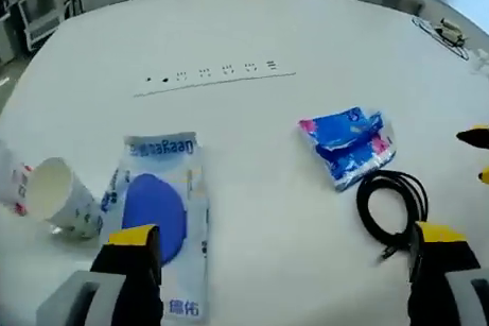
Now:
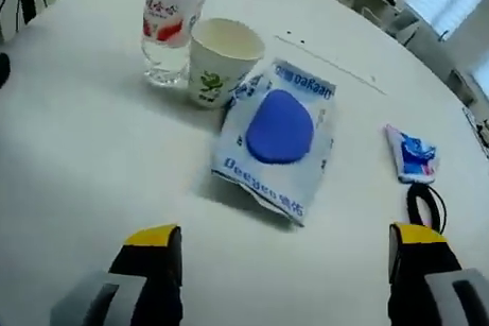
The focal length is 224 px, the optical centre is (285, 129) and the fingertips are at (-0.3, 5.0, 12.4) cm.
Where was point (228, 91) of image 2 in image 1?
[86, 221]
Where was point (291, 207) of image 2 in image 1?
[184, 310]
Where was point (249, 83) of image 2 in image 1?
[111, 187]
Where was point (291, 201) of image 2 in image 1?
[184, 302]
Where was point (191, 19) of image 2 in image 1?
[20, 191]
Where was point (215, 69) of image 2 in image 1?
[56, 223]
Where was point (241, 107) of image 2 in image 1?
[110, 222]
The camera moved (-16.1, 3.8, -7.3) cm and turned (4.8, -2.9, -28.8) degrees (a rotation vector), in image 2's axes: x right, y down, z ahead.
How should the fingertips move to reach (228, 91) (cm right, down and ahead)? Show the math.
In image 1: (86, 221)
Lens distortion: too large to triangulate
Estimated depth ≈ 22.1 cm
Right of the camera ≈ -5.8 cm
Down from the camera ≈ -3.9 cm
From the fingertips = (right, down, depth) − fingertips = (-5.8, -3.9, 22.1) − (-0.3, 5.0, 12.4) = (-5.5, -8.9, 9.7) cm
Between the fingers? no
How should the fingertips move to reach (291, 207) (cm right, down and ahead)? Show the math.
In image 1: (184, 310)
Lens distortion: too large to triangulate
Estimated depth ≈ 20.2 cm
Right of the camera ≈ 0.6 cm
Down from the camera ≈ 7.3 cm
From the fingertips = (right, down, depth) − fingertips = (0.6, 7.3, 20.2) − (-0.3, 5.0, 12.4) = (0.9, 2.3, 7.8) cm
Between the fingers? no
